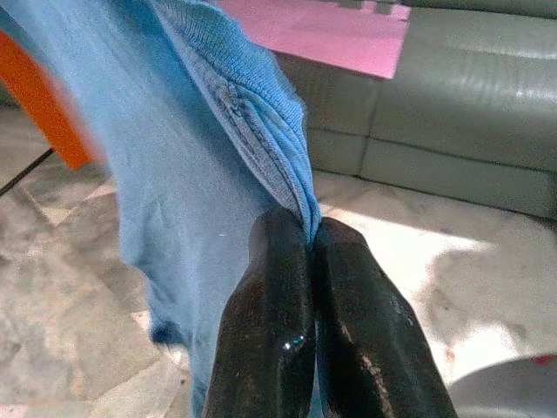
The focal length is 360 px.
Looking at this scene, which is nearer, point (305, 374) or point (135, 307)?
point (305, 374)

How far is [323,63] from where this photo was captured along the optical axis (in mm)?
783

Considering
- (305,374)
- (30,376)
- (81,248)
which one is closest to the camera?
(305,374)

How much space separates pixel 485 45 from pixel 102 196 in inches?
44.22

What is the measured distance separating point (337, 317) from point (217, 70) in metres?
0.07

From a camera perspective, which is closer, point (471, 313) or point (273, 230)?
point (273, 230)

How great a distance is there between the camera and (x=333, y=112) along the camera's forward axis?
873 millimetres

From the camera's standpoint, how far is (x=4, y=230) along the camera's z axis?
101.0cm

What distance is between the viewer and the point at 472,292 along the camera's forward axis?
88.6cm

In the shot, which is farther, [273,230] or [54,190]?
[54,190]

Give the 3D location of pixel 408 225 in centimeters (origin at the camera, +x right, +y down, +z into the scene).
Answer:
(36.5, 5.3, 101.2)

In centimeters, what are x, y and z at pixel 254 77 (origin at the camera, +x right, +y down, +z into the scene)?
(-0.7, -3.3, 9.0)

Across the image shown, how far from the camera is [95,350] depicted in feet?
2.59

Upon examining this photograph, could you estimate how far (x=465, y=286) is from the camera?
894 mm

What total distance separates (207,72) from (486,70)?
88.5 centimetres

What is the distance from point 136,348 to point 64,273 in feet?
1.01

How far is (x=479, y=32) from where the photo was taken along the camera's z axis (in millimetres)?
877

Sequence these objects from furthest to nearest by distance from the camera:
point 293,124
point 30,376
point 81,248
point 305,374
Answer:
point 81,248 > point 30,376 > point 293,124 > point 305,374

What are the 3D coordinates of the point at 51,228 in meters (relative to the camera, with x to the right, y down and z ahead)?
(-0.659, 0.061, 1.010)

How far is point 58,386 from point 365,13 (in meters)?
1.15

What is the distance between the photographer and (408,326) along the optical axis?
61 mm

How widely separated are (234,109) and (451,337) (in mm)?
892

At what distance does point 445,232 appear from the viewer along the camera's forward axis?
998 millimetres
